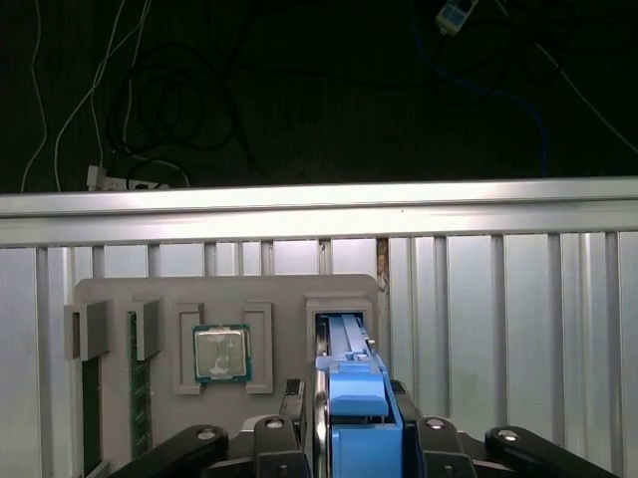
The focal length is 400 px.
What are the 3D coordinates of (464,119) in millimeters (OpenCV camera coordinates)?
(409, -353, 1106)

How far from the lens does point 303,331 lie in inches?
10.43

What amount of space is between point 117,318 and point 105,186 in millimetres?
980

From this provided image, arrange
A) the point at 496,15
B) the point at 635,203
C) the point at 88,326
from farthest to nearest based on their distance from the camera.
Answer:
the point at 496,15 → the point at 635,203 → the point at 88,326

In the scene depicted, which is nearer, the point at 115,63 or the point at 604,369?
the point at 604,369

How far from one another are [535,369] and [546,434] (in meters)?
0.046

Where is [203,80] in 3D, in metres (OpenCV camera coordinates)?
(-0.327, -0.468, 1.116)

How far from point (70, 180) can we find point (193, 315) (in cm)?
109.8

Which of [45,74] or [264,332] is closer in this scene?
[264,332]

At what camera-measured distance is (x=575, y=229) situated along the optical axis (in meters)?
0.272

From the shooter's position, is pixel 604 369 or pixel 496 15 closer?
pixel 604 369

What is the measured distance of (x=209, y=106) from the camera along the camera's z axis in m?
1.115

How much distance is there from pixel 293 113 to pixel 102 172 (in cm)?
56.5

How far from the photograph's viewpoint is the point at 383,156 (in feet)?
3.630

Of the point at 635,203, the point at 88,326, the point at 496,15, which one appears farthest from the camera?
the point at 496,15

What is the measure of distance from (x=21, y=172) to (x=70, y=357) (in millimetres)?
1168

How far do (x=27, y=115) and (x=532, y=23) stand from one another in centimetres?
147.5

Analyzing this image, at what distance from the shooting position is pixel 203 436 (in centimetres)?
10.2

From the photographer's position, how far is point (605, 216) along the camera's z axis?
27.2 centimetres

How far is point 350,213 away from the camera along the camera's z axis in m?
0.275

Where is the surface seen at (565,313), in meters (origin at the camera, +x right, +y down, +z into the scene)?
(0.173, 0.048, 0.273)

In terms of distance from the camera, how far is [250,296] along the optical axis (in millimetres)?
265

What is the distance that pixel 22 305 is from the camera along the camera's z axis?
275mm
